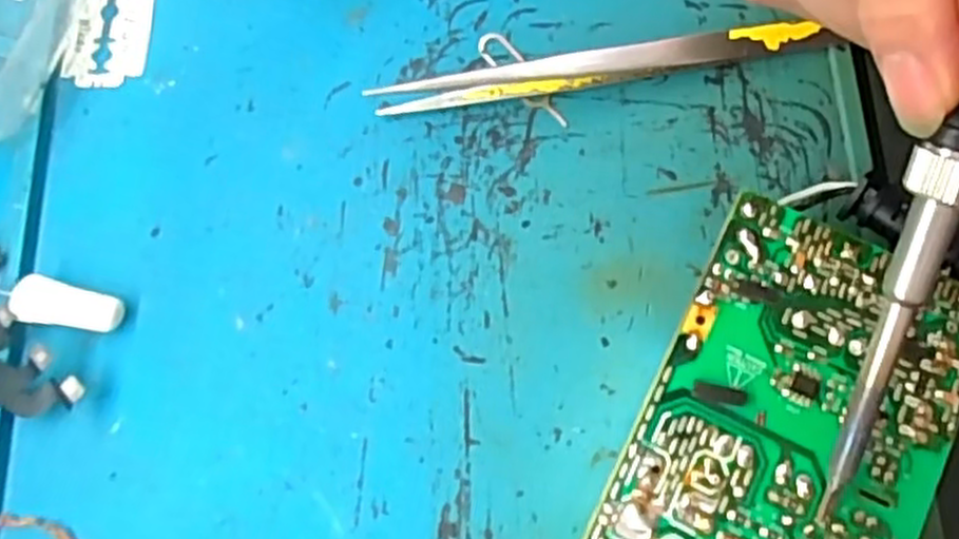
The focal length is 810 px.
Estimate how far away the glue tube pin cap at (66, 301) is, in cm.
19.3
